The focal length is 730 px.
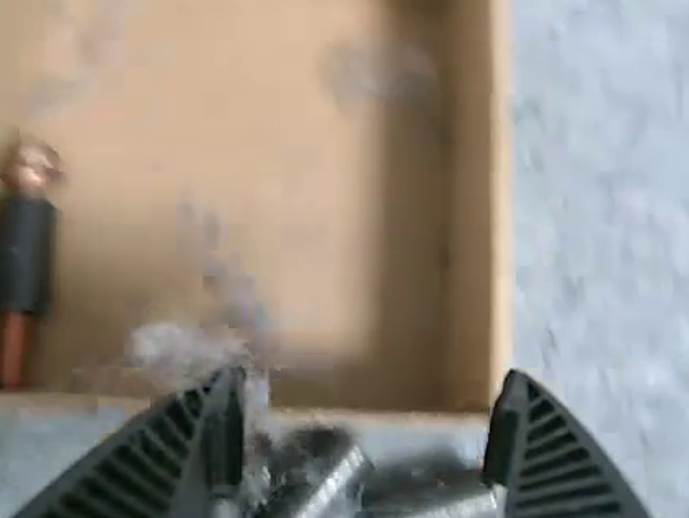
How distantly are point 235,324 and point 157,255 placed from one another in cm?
3.4

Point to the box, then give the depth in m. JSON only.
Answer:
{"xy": [475, 152], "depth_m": 0.224}

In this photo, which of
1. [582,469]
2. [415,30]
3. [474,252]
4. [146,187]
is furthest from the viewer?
[415,30]

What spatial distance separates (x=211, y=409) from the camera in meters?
0.114

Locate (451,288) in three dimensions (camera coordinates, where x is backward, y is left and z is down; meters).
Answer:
(-0.235, -0.034, 0.009)

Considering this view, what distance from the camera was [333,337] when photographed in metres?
0.231

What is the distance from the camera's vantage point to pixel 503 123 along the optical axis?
20.5 cm

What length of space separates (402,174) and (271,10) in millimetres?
79

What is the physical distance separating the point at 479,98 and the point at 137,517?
16.9cm

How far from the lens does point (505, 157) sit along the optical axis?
20.2 centimetres

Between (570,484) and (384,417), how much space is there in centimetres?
8.9

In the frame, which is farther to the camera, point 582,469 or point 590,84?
point 590,84

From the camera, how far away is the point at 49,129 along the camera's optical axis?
0.244 meters

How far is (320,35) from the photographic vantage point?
0.267 m

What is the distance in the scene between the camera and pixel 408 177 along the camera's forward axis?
0.252 metres

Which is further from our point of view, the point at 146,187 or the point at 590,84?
the point at 590,84

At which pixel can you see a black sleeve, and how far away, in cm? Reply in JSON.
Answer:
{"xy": [18, 259], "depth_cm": 21.1}

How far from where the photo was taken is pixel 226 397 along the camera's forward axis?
11.7 cm

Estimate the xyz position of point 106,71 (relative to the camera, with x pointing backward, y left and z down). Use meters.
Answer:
(-0.253, 0.083, -0.066)
